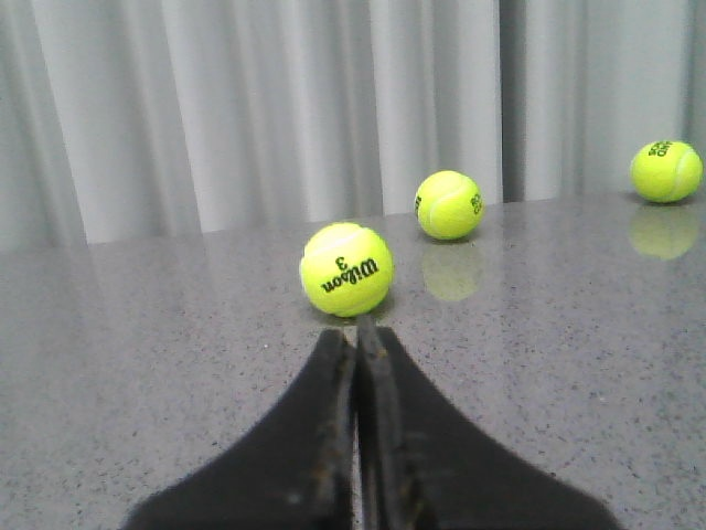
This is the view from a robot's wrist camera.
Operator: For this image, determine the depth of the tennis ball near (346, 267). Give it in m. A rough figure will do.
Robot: 0.37 m
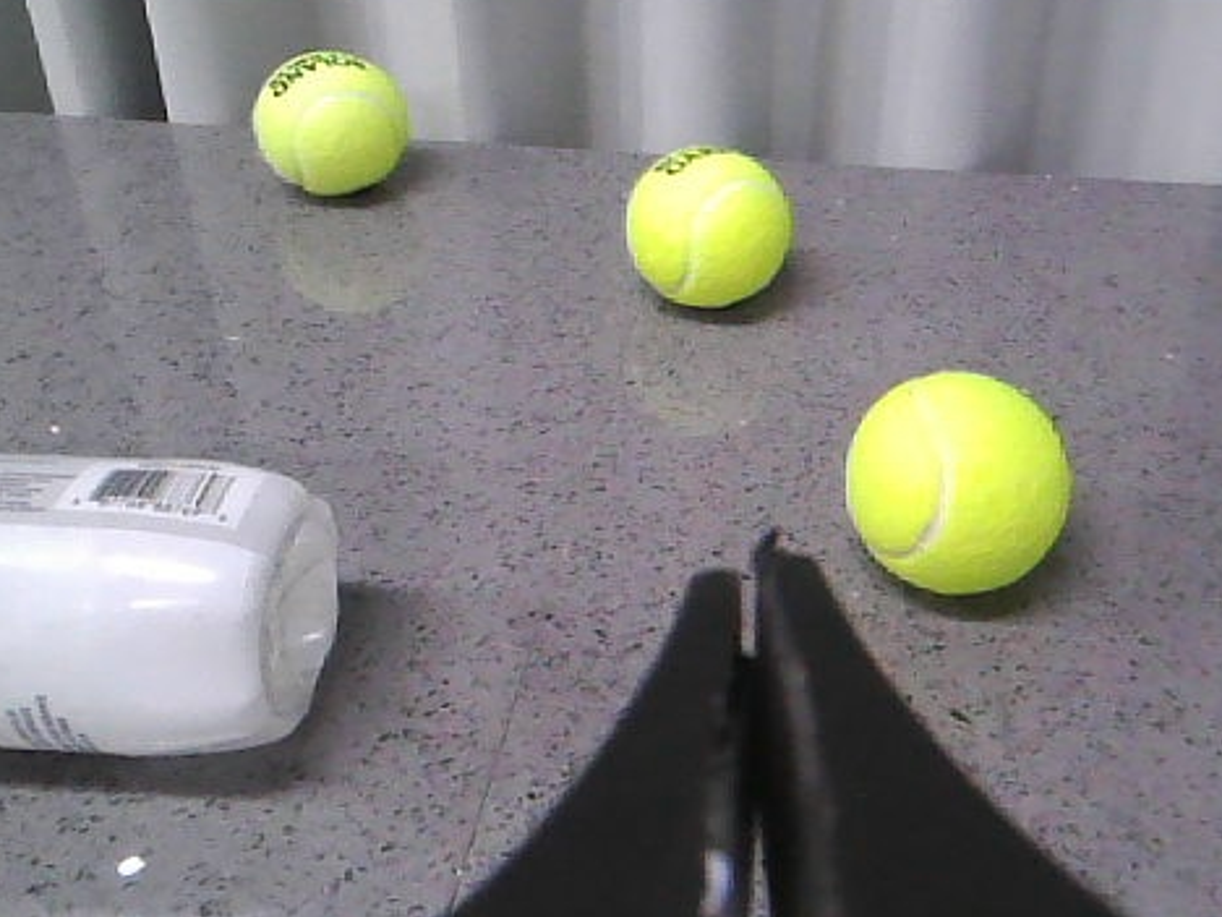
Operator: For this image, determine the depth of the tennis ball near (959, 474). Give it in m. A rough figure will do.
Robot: 0.37 m
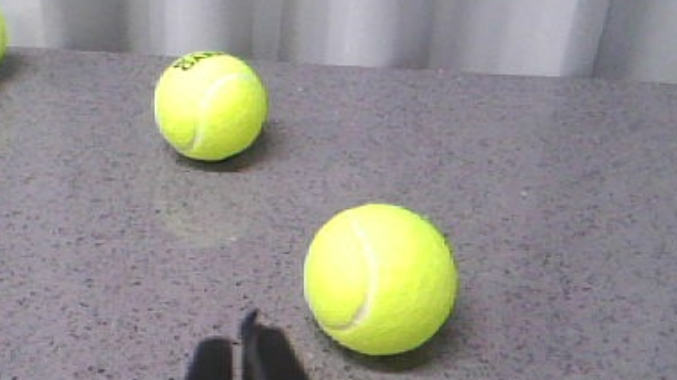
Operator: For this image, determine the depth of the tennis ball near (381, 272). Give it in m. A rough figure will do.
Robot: 0.37 m
